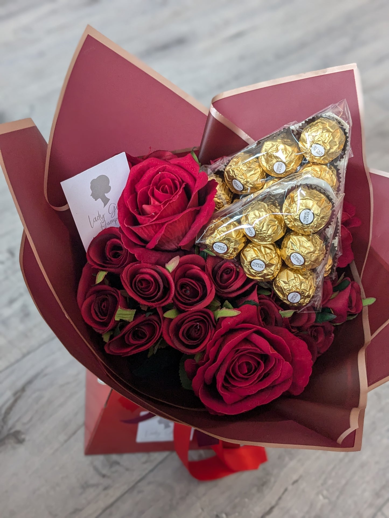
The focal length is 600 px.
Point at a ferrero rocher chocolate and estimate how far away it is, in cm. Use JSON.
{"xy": [306, 210], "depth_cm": 40.0}
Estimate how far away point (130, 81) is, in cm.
45.9
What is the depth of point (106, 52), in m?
0.443
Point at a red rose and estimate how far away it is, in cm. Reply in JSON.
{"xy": [250, 364], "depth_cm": 40.4}
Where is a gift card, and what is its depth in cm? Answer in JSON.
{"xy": [97, 196], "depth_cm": 44.5}
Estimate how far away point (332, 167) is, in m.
0.425
